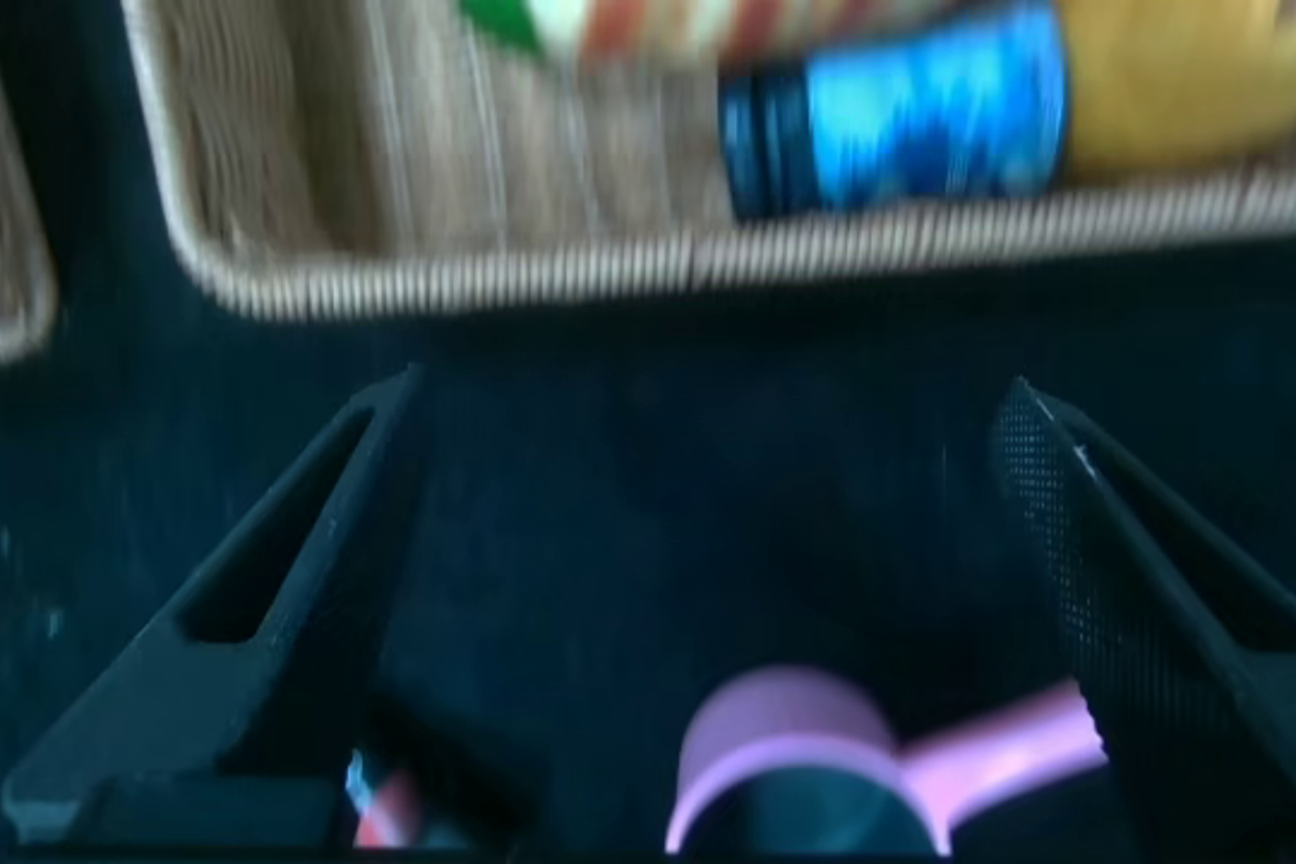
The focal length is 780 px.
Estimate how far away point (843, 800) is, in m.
0.29
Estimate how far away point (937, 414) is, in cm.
26.1
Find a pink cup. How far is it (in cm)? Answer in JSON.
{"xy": [786, 718], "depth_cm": 25.0}
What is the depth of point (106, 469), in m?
0.29
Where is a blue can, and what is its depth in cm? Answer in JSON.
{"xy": [918, 118], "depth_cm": 19.2}
